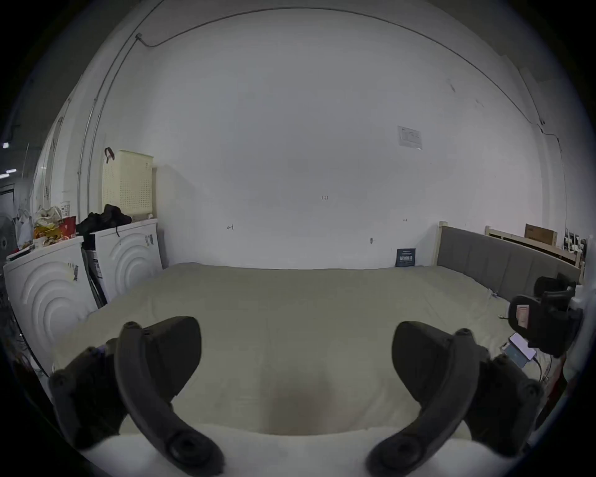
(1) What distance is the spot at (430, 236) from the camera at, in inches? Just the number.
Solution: 44.7
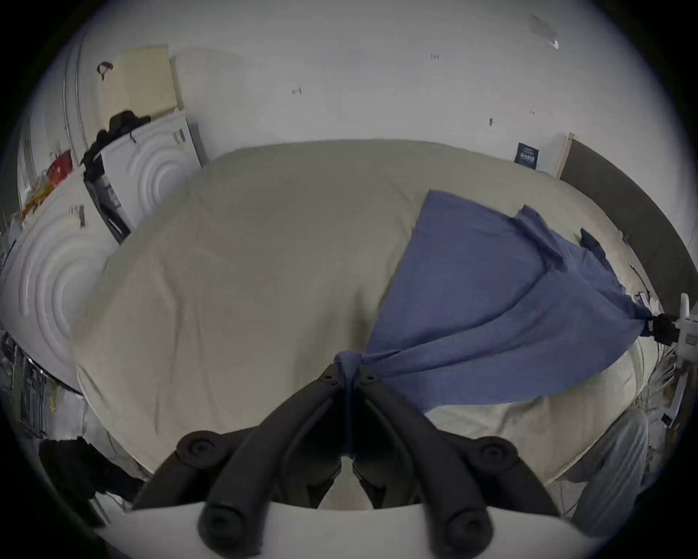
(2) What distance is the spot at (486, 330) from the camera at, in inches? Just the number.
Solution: 7.3
